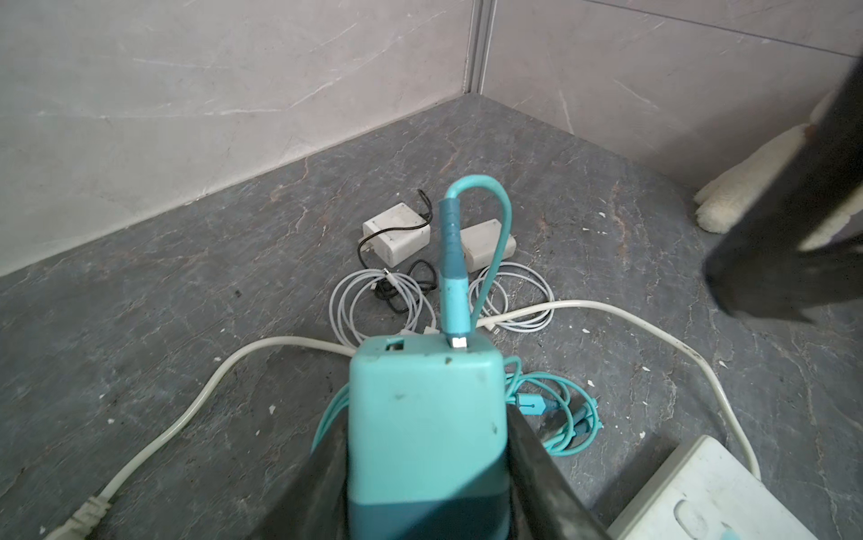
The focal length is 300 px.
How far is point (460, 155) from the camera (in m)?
0.506
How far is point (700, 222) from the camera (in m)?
0.418
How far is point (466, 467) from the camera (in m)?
0.074
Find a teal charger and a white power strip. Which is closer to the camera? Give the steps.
Teal charger: pixel (427, 411), depth ≈ 7.4 cm
White power strip: pixel (702, 499), depth ≈ 19.0 cm
Depths: 7.4 < 19.0
Closer to the camera: teal charger
